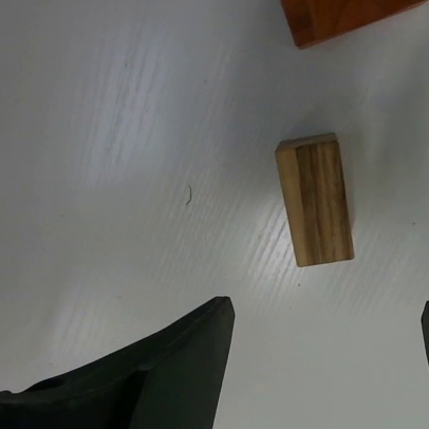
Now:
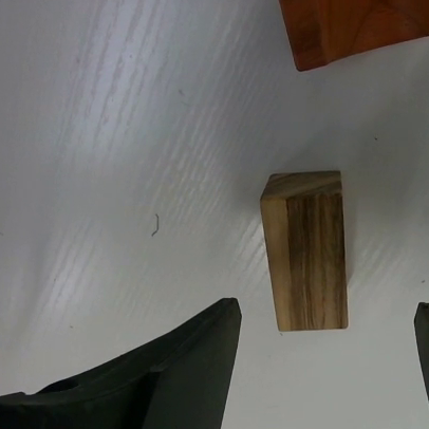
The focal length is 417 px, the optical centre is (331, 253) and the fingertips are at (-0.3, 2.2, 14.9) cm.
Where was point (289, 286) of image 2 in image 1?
[304, 225]
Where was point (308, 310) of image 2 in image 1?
[320, 245]
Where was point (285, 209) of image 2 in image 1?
[295, 157]
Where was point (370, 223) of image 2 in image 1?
[365, 174]
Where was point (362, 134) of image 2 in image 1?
[351, 100]
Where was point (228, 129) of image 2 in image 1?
[245, 106]
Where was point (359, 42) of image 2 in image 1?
[340, 24]
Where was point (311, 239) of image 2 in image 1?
[317, 181]
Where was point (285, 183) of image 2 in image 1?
[293, 141]
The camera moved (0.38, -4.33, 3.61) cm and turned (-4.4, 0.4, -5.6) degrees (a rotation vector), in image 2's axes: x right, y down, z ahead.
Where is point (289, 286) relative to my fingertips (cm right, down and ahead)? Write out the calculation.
In image 1: (304, 225)
Lens distortion: small
Corrected for the turn = (304, 225) rotated by (4.4, -0.4, 5.6) degrees = (305, 190)
Parallax in y = 190 − 286 = -96 px
Pixels from centre = 190 − 253 = -63 px
Depth = (focal length × move down − pixels from centre × move ahead) ÷ parallax = (417 × (-4.33) − (-63) × 3.61) ÷ (-96) = (-1805.61 − (-227.43)) ÷ (-96) = -1578.18 ÷ (-96) = 16.4 cm
Right of the camera = (x − centre x) × depth ÷ focal length = (289 − 331) × 16.4 ÷ 417 = -1.7 cm
Down from the camera = (y − centre y) × depth ÷ focal length = (286 − 253) × 16.4 ÷ 417 = 1.3 cm
From the fingertips = (right, down, depth) − fingertips = (-1.7, 1.3, 16.4) − (-0.3, 2.2, 14.9) = (-1.4, -0.9, 1.5) cm
Between the fingers? no
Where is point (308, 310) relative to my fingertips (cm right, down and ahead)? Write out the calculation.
In image 1: (320, 245)
Lens distortion: small
Corrected for the turn = (320, 245) rotated by (4.4, -0.4, 5.6) degrees = (319, 212)
Parallax in y = 212 − 310 = -98 px
Pixels from centre = 212 − 253 = -41 px
Depth = (focal length × move down − pixels from centre × move ahead) ÷ parallax = (417 × (-4.33) − (-41) × 3.61) ÷ (-98) = (-1805.61 − (-148.01)) ÷ (-98) = -1657.6 ÷ (-98) = 16.9 cm
Right of the camera = (x − centre x) × depth ÷ focal length = (308 − 331) × 16.9 ÷ 417 = -0.9 cm
Down from the camera = (y − centre y) × depth ÷ focal length = (310 − 253) × 16.9 ÷ 417 = 2.3 cm
From the fingertips = (right, down, depth) − fingertips = (-0.9, 2.3, 16.9) − (-0.3, 2.2, 14.9) = (-0.6, 0.1, 2.0) cm
Between the fingers? maybe
